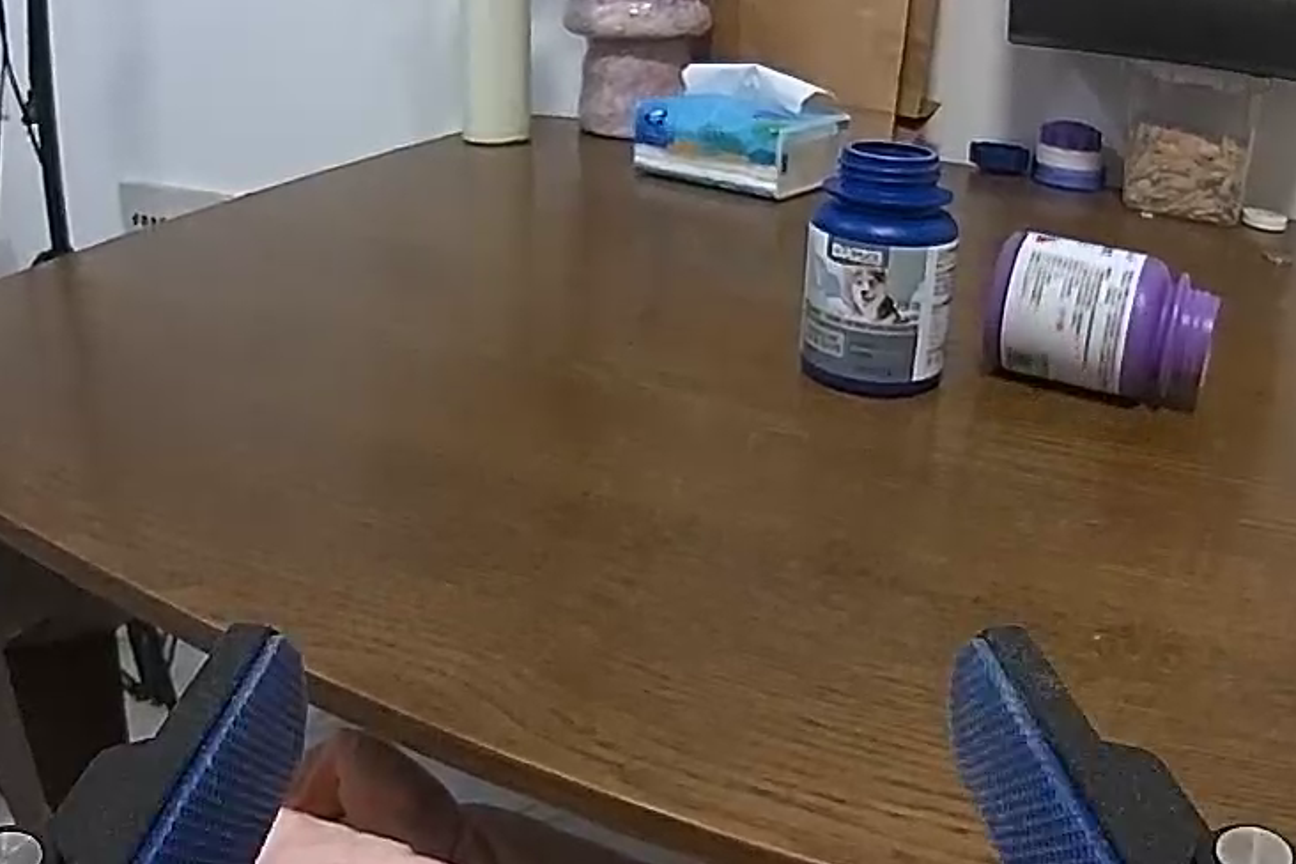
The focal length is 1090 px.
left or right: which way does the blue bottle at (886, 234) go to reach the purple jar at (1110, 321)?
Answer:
right
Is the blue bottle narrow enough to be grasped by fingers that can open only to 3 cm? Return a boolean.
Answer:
false
